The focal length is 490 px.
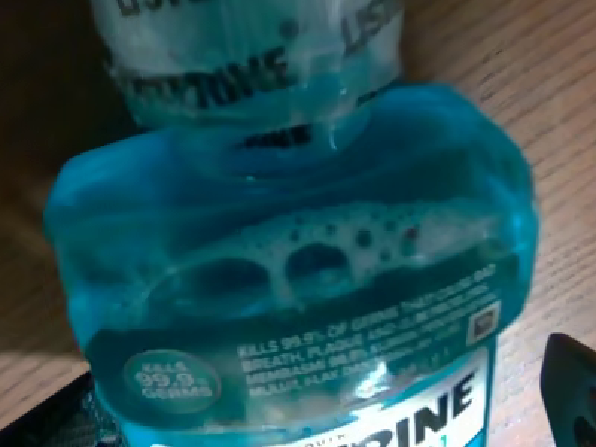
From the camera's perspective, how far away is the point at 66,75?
3.03 inches

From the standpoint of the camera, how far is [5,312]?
97mm

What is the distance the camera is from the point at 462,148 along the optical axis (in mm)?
62

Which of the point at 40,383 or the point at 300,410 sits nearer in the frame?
the point at 300,410

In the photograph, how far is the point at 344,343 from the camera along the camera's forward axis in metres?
0.063

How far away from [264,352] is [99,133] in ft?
0.155

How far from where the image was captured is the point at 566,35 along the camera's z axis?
0.086m

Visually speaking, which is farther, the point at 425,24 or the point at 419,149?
the point at 425,24

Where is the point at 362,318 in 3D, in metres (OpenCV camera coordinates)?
(0.008, 0.012, 0.062)

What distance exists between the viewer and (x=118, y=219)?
6.2 centimetres

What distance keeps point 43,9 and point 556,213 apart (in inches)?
4.22

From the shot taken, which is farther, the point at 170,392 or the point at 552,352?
the point at 552,352

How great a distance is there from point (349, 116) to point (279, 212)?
15mm

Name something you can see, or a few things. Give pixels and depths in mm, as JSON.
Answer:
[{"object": "blue Listerine mouthwash bottle", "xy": [303, 319], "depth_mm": 61}]

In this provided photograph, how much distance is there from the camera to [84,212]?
0.209 ft

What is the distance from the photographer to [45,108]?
0.079 meters

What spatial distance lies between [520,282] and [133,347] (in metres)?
0.054

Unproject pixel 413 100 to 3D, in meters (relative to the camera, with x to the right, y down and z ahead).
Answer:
(0.016, -0.017, 0.066)
